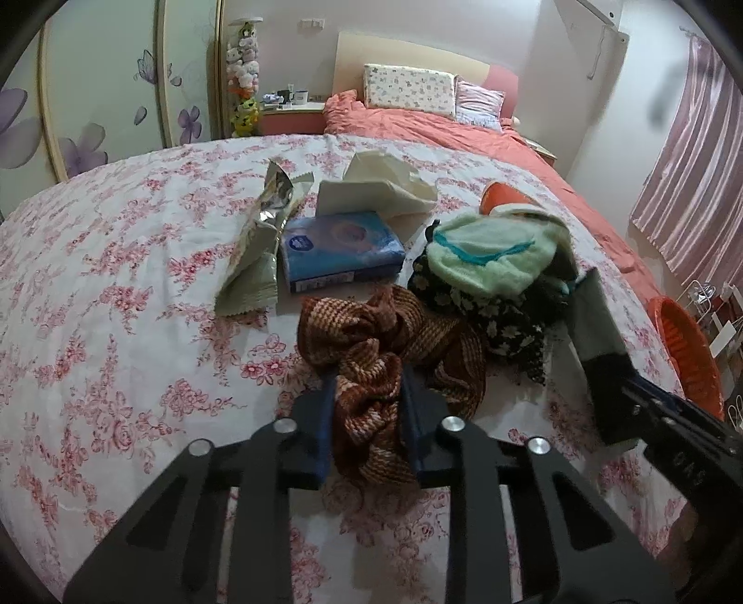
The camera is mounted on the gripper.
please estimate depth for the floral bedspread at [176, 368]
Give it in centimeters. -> Depth: 12.3 cm.
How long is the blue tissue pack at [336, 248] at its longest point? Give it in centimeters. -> around 7.2 cm
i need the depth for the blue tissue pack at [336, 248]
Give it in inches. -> Approximately 6.5 in.
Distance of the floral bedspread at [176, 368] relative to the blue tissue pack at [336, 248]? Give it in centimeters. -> Straight line: 11.4 cm.
